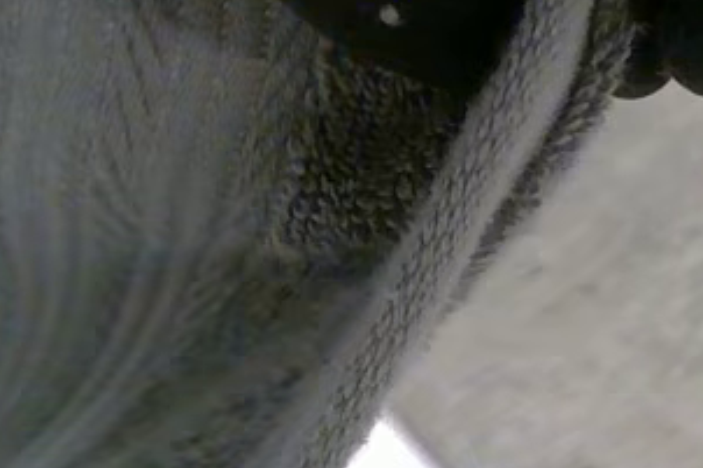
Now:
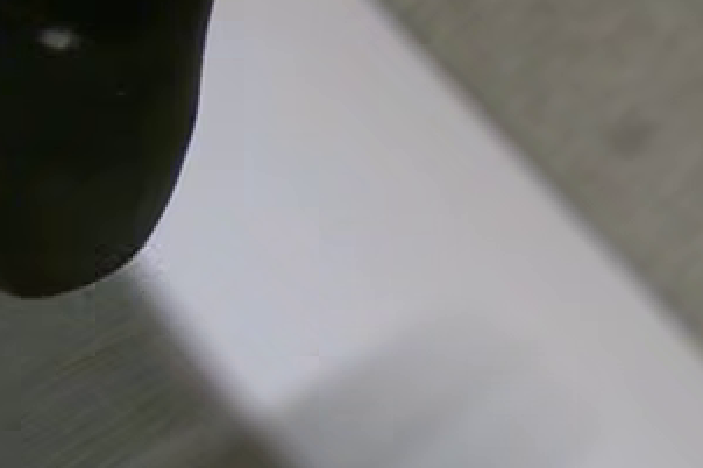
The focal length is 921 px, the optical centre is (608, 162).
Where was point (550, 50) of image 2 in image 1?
[493, 383]
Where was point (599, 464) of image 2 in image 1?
out of view
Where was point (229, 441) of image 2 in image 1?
out of view
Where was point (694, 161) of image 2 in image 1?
out of view
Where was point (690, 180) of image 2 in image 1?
out of view
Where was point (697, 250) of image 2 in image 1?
out of view
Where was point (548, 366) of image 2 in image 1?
out of view
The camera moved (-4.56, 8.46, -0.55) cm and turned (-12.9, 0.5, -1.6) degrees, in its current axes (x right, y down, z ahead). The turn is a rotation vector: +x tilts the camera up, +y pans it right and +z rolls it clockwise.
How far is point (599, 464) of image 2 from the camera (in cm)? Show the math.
Same point in image 1: out of view, so can't triangulate
Estimated depth ≈ 51.0 cm
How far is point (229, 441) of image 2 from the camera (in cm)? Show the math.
Same point in image 1: out of view, so can't triangulate
Estimated depth ≈ 39.0 cm
